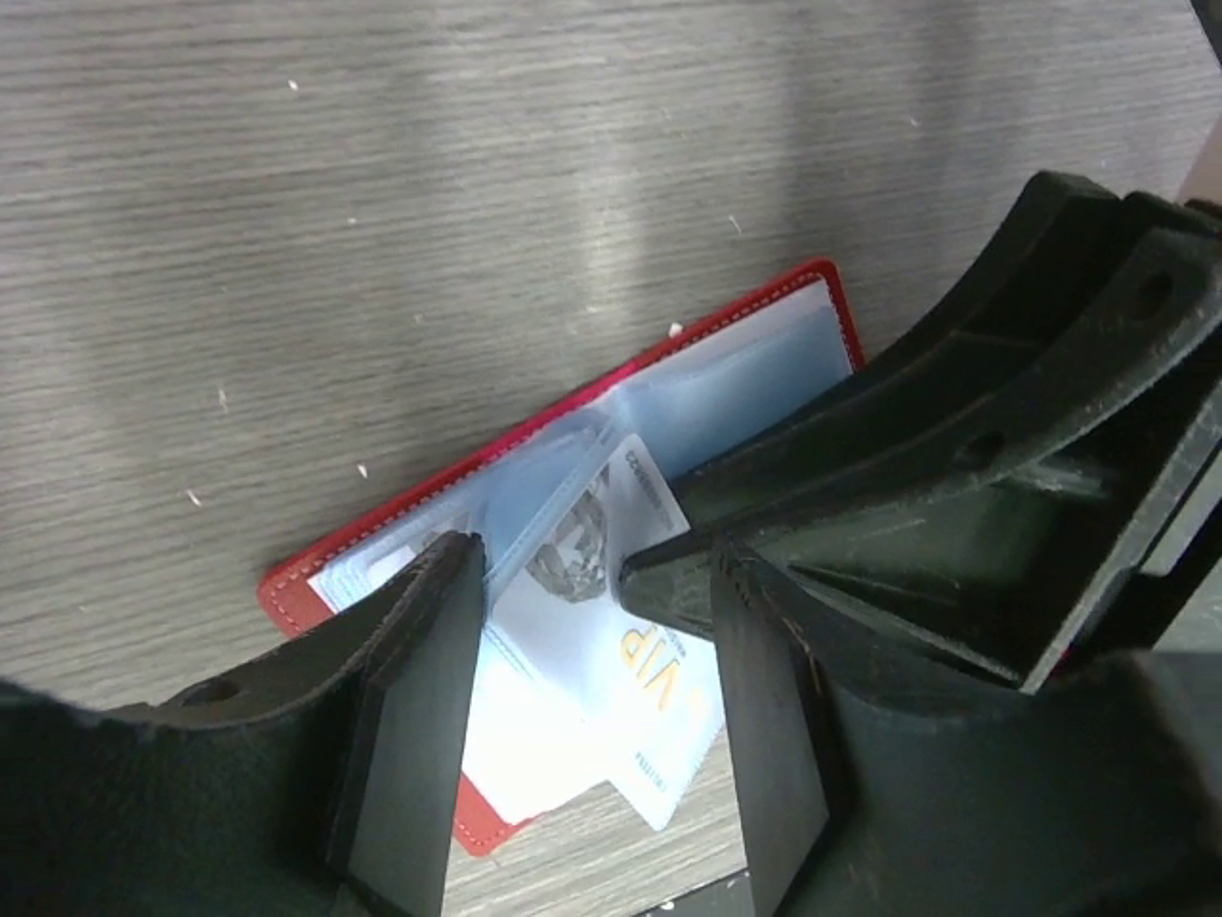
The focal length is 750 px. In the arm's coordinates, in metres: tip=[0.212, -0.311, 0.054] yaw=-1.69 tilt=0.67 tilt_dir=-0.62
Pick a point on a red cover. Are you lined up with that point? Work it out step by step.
Red cover: pixel (291, 602)
Going straight down, the gripper lands at: (559, 514)
Error right in the image ≈ -0.059 m
Error up in the image ≈ -0.020 m
Image right, in the arm's axes = (cos(yaw), sin(yaw)) = (cos(-1.69), sin(-1.69)) = (-0.119, -0.993)
Image up, in the arm's axes = (-sin(yaw), cos(yaw)) = (0.993, -0.119)
Move = error right × image right + error up × image up = -0.059 × (-0.119, -0.993) + (-0.020) × (0.993, -0.119) = (-0.013, 0.061) m
New position = tip + move = (0.212, -0.311) + (-0.013, 0.061) = (0.199, -0.250) m
Length of the move = √((-0.013)² + 0.061²) = 0.062 m
Lined up (within 0.02 m)? 0.062 ≥ 0.02, so no
